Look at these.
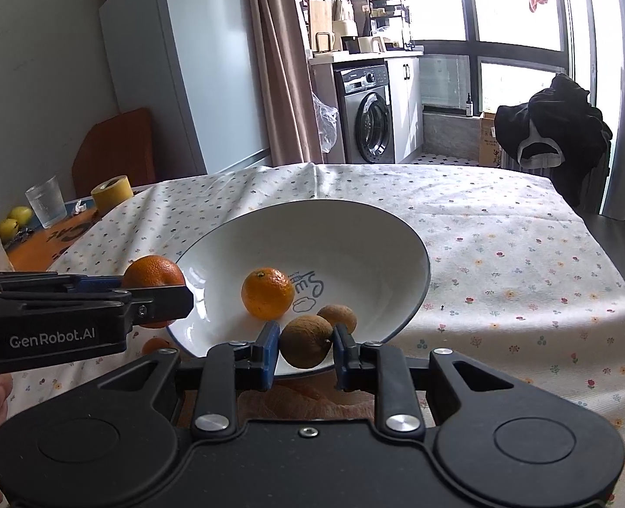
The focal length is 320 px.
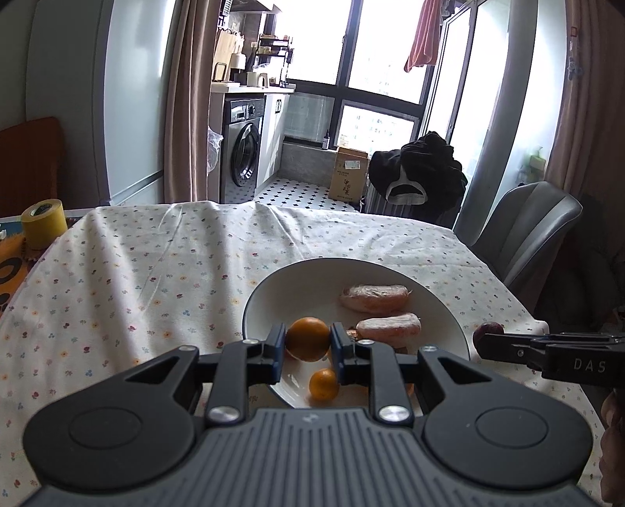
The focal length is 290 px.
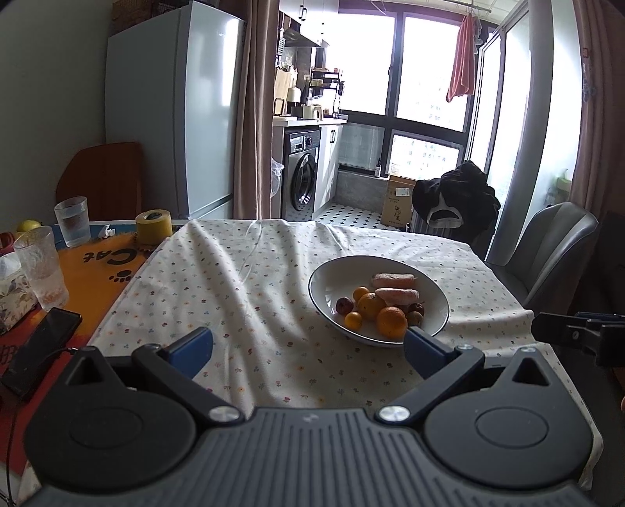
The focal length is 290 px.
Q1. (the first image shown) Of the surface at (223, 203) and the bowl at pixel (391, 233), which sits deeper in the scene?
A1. surface at (223, 203)

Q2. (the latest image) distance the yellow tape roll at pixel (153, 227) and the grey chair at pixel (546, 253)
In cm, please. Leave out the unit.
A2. 139.6

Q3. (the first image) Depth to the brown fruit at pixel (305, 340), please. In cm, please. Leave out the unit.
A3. 12.8

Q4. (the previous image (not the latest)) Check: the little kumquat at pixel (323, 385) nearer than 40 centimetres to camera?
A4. yes

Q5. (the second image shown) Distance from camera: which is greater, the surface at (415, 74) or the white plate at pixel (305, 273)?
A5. surface at (415, 74)

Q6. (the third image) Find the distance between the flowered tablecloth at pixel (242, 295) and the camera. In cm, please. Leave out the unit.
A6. 41.3

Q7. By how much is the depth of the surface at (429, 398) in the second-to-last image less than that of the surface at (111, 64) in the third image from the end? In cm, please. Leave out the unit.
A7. 91.8

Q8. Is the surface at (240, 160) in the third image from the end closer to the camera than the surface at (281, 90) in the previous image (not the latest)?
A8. yes

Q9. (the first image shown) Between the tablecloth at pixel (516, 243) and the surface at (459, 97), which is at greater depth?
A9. surface at (459, 97)

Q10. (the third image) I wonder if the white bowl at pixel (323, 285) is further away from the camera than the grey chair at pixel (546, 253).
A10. no

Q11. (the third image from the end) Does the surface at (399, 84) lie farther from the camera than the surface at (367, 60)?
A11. yes

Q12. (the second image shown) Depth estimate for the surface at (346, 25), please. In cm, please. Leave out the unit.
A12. 200.1

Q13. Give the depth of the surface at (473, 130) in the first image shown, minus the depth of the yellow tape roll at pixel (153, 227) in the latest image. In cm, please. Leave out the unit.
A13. 169.7

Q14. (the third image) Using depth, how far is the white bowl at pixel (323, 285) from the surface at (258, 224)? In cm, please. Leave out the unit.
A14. 29.4

